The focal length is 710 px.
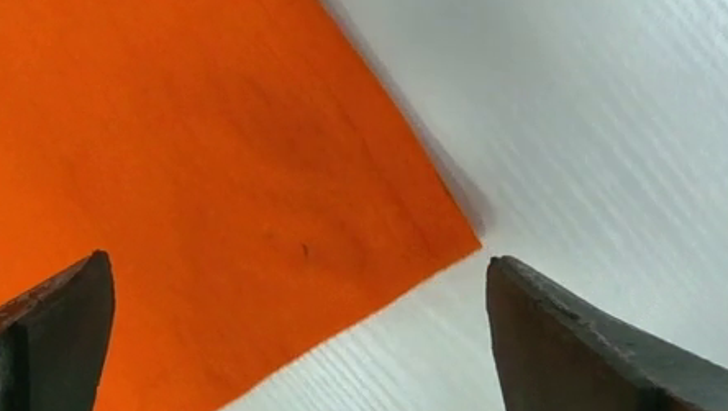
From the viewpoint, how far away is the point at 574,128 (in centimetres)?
19.1

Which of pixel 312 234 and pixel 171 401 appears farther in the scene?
pixel 171 401

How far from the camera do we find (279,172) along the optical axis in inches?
8.54

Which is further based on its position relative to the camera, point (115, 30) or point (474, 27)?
point (115, 30)

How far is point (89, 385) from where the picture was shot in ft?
0.420

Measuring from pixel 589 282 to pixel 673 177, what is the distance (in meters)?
0.037

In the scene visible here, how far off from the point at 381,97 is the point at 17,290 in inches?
6.34

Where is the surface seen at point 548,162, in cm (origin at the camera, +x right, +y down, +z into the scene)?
(5.0, -1.2, 19.6)

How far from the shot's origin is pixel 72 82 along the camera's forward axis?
0.749ft

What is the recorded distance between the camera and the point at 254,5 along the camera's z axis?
0.204 metres

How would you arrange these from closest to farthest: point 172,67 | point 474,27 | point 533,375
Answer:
point 533,375
point 474,27
point 172,67

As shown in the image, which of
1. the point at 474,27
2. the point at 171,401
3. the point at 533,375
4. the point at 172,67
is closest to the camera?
the point at 533,375

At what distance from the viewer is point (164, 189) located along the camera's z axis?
23.0 centimetres

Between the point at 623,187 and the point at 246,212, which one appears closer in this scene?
the point at 623,187

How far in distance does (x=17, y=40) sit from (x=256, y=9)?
0.294 ft

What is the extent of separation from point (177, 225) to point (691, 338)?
0.157 m

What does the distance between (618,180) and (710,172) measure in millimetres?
22

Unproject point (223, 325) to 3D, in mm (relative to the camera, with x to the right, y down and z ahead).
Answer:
(-47, 40, 238)

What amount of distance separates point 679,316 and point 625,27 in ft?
0.262

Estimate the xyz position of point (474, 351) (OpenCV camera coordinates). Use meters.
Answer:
(0.033, 0.044, 0.219)

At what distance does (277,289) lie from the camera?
0.747 feet

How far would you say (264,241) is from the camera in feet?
0.737

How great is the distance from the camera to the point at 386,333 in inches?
8.87
